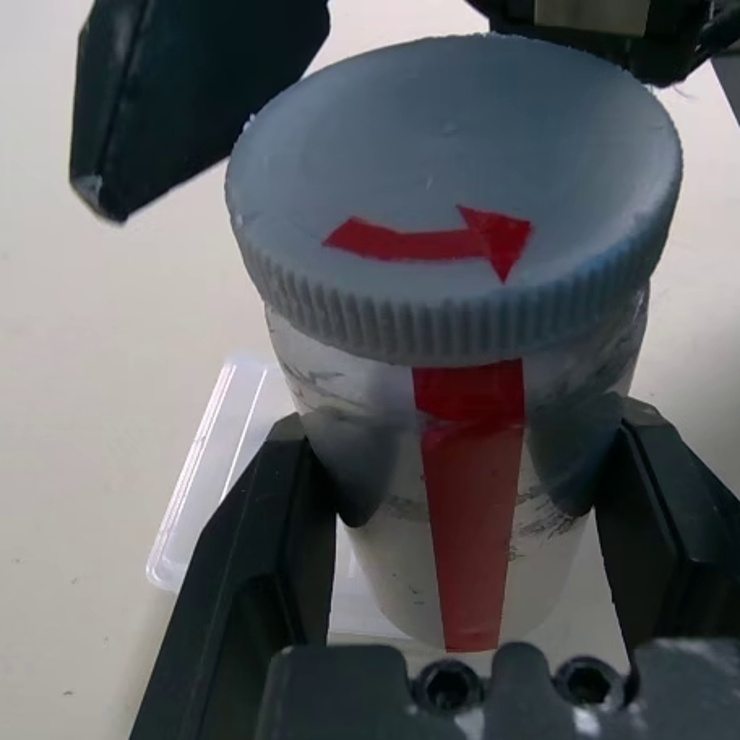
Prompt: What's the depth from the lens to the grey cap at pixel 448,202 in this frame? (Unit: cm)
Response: Approximately 6.6 centimeters.

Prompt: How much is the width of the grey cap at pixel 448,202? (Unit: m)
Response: I'd estimate 0.047 meters.

